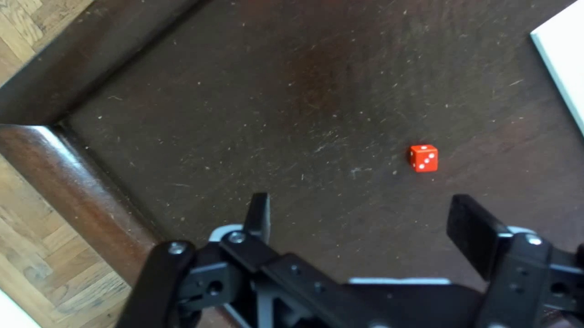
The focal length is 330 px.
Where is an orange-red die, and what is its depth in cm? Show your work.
Pixel: (424, 151)
Opposite edges: (423, 145), (423, 171)
Size in the image = 171 - 145 = 26 px
Actual size ≈ 1.9 cm
Depth = focal length × actual size / size in the image = 330 × 1.9 / 26 = 24.1 cm
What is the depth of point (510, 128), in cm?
24.3
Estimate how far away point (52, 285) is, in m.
1.146
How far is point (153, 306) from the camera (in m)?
0.083
